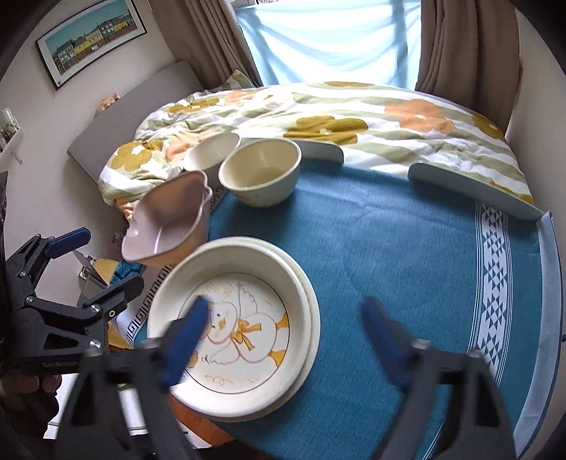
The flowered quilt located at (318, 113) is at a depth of 74.3 cm.
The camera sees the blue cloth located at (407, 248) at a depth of 21.9 cm.
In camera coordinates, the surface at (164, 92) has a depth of 103.4 cm.
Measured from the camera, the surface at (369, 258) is 22.6 cm away.
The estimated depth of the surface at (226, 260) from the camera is 22.6 cm.
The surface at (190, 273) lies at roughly 22.8 cm from the camera.
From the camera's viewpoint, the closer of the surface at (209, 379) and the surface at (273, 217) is the surface at (209, 379).
